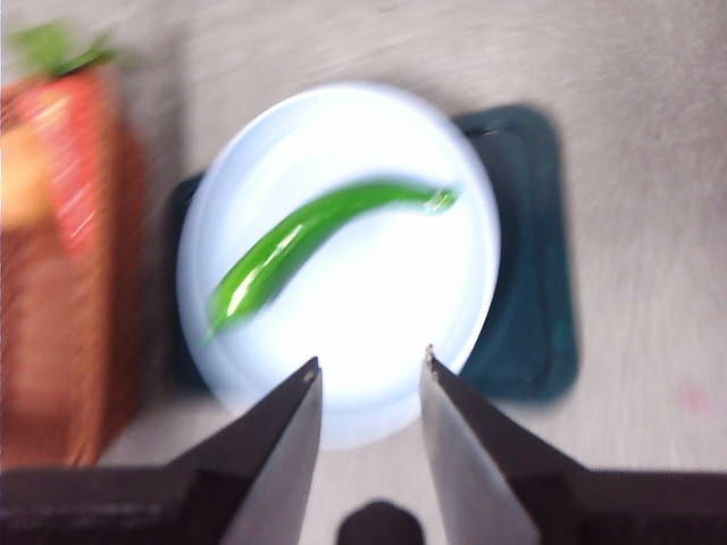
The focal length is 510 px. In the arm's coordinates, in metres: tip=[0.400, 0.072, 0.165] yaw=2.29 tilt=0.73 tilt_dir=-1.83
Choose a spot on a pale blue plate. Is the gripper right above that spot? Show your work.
Pale blue plate: at (386, 295)
Spot straight below the gripper: (495, 377)
Gap right in the picture ~ -0.058 m
Gap up in the picture ~ 0.044 m
Picture right, in the arm's axes = (cos(yaw), sin(yaw)) = (cos(2.29), sin(2.29)) = (-0.659, 0.752)
Picture up, in the arm's axes = (-sin(yaw), cos(yaw)) = (-0.752, -0.659)
Move = gap right * picture right + gap up * picture up = -0.058 * (-0.659, 0.752) + 0.044 * (-0.752, -0.659) = (0.005, -0.073) m
Goal = tip + move = (0.400, 0.072) + (0.005, -0.073) = (0.405, -0.001) m
Length of the move = sqrt(0.005**2 + (-0.073)**2) = 0.073 m
Lined up (within 0.02 m)? 0.073 >= 0.02, so no
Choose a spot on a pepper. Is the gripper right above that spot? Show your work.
Pepper: at (306, 234)
Spot straight below the gripper: (495, 377)
Gap right in the picture ~ -0.095 m
Gap up in the picture ~ 0.078 m
Picture right, in the arm's axes = (cos(yaw), sin(yaw)) = (cos(2.29), sin(2.29)) = (-0.659, 0.752)
Picture up, in the arm's axes = (-sin(yaw), cos(yaw)) = (-0.752, -0.659)
Move = gap right * picture right + gap up * picture up = -0.095 * (-0.659, 0.752) + 0.078 * (-0.752, -0.659) = (0.004, -0.123) m
Goal = tip + move = (0.400, 0.072) + (0.004, -0.123) = (0.404, -0.051) m
Length of the move = sqrt(0.004**2 + (-0.123)**2) = 0.123 m
Lined up (within 0.02 m)? 0.123 >= 0.02, so no
